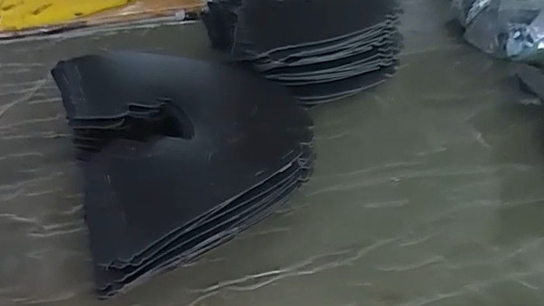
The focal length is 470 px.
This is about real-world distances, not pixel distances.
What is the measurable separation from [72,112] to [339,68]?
1.068 ft

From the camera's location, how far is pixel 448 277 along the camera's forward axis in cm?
44.1

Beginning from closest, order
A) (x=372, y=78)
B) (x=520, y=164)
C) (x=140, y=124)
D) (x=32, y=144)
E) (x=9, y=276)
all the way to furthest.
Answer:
1. (x=9, y=276)
2. (x=140, y=124)
3. (x=32, y=144)
4. (x=520, y=164)
5. (x=372, y=78)

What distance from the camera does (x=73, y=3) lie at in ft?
2.431

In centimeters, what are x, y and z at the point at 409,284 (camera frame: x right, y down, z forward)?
(12.1, 11.7, 42.9)

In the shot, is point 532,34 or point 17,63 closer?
point 17,63

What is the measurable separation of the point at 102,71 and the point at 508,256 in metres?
0.440

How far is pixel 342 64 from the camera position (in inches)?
23.54

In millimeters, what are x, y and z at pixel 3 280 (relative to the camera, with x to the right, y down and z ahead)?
(-218, 103, 366)

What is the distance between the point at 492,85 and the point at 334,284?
0.419 meters

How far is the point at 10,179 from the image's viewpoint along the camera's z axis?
448 mm

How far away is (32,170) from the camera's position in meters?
0.462

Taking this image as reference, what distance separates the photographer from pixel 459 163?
554mm

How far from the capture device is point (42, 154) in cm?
47.9

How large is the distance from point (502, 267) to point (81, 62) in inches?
18.01

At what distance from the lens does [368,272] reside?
0.432 meters

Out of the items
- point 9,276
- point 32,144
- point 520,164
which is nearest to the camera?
point 9,276

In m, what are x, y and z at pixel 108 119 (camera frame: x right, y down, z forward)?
(-0.149, -0.031, 0.420)

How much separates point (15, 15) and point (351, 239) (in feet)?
1.909

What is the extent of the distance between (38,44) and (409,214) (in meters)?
0.531

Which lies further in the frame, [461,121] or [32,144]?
[461,121]

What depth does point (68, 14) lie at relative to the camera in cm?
73.2
